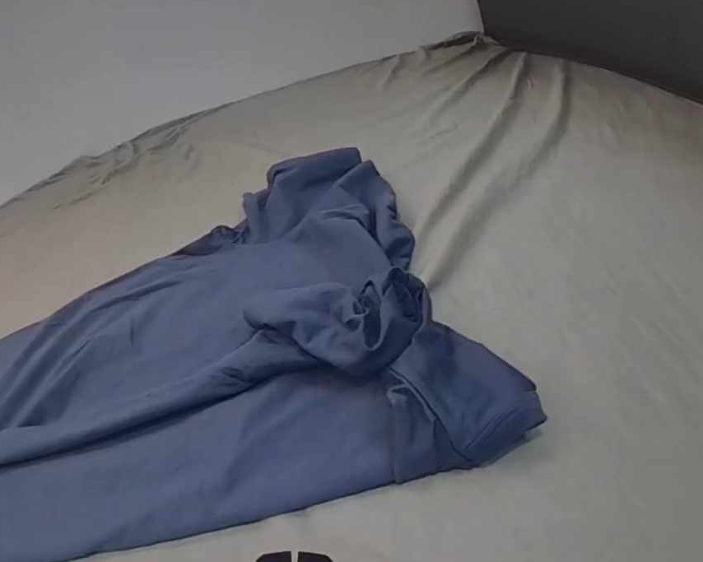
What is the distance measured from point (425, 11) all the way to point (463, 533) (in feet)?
4.582

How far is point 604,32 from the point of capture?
2.585 feet

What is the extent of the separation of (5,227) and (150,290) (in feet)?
2.790

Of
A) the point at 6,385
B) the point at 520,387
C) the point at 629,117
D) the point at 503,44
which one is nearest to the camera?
the point at 520,387

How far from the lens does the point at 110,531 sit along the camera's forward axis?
0.813 feet

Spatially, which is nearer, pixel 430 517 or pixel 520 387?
pixel 430 517

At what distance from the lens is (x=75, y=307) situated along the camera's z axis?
0.493 metres

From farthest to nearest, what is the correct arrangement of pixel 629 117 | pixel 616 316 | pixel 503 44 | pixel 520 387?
pixel 503 44, pixel 629 117, pixel 616 316, pixel 520 387

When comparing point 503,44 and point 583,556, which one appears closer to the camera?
point 583,556

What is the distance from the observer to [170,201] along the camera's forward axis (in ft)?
2.344

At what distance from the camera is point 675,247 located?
0.364 m

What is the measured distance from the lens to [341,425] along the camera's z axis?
283 millimetres

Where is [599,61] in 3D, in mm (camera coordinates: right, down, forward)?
(522, -475, 844)

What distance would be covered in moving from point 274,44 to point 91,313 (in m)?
1.026

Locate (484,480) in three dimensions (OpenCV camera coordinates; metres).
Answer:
(0.077, 0.109, 0.240)

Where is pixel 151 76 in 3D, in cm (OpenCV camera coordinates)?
(-53.8, -59.2, 116.2)

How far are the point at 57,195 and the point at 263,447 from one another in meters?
1.051

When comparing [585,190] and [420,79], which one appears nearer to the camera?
[585,190]

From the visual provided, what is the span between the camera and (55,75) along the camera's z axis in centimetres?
107.2

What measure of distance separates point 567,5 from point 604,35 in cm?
12.7

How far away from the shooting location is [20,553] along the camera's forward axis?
9.40 inches

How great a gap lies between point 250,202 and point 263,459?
13.97 inches

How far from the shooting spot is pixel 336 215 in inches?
18.12
